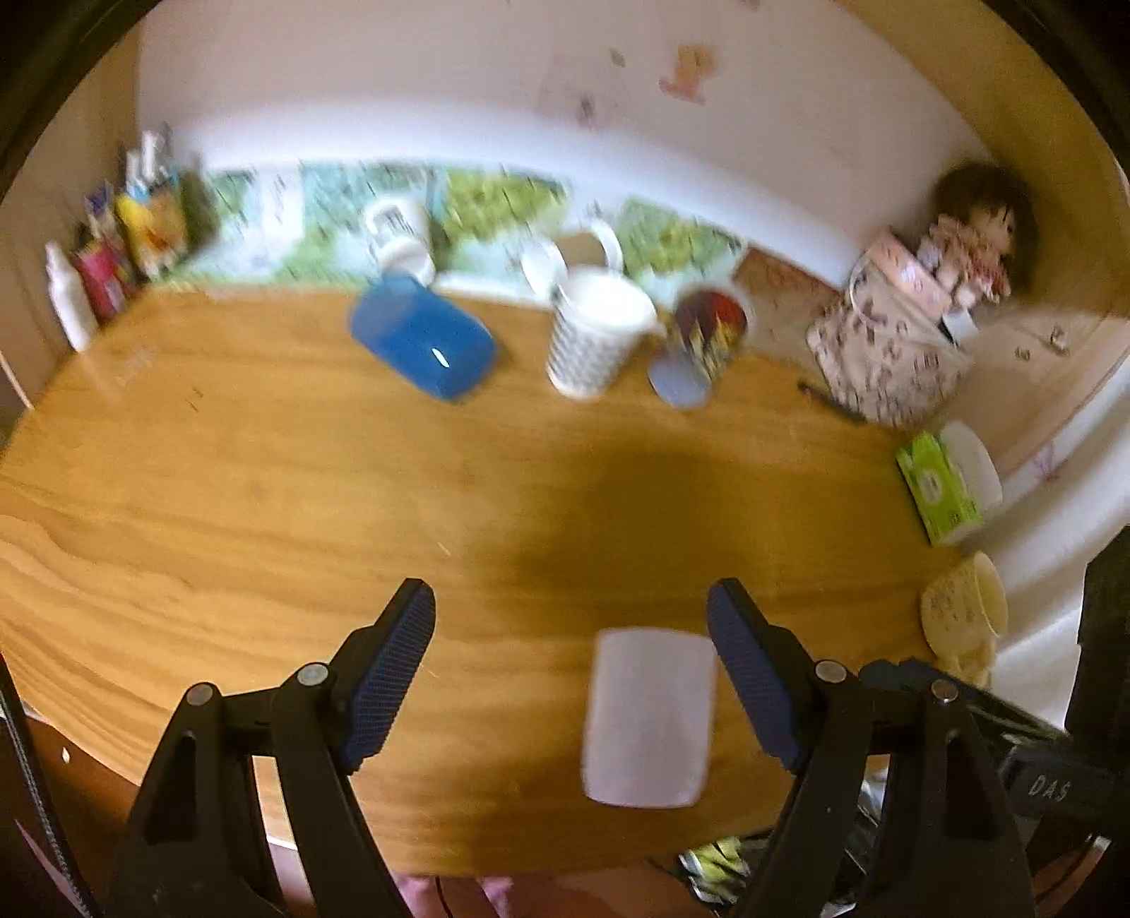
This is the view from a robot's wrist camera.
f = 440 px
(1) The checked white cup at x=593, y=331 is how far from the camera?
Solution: 28.1 centimetres.
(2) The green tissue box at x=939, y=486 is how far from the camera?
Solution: 36.7 centimetres.
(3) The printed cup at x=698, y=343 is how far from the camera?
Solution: 33.0 centimetres.
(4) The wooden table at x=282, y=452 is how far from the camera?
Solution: 24.7 centimetres.
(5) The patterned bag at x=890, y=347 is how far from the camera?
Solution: 38.2 centimetres.
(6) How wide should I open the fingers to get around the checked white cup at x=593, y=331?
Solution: 6.7 centimetres.
